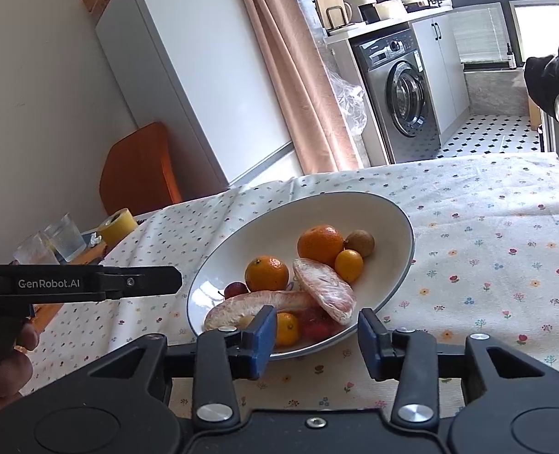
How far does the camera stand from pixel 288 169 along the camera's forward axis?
130.4cm

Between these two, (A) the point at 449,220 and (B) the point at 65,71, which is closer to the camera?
(A) the point at 449,220

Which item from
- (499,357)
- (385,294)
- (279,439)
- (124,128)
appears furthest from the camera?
(124,128)

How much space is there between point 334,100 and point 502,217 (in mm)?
1131

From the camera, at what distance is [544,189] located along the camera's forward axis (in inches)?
10.87

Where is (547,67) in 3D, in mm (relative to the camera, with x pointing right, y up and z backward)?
(790, 495, -707)

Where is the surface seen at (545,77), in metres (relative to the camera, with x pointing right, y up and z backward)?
(0.774, 0.457, -0.712)

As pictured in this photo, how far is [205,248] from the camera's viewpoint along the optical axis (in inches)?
18.34

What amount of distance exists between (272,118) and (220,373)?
1.239m

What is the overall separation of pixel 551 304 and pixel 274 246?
0.270 m

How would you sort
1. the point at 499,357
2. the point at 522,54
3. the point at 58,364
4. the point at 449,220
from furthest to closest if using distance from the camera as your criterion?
the point at 522,54 > the point at 58,364 > the point at 449,220 > the point at 499,357

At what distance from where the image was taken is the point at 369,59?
59.11 inches

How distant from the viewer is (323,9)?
1426 millimetres

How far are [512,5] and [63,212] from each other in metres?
3.011

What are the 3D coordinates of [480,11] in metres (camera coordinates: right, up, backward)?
(1.461, 1.654, -1.870)

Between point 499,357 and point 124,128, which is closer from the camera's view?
point 499,357

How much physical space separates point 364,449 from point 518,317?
205 mm

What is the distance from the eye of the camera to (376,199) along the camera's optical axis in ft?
1.034

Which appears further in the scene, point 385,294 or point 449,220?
point 449,220

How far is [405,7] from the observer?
1.949 metres

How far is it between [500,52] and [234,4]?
2.117 metres

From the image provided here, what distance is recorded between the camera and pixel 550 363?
147 millimetres

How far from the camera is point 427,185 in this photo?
0.376 metres
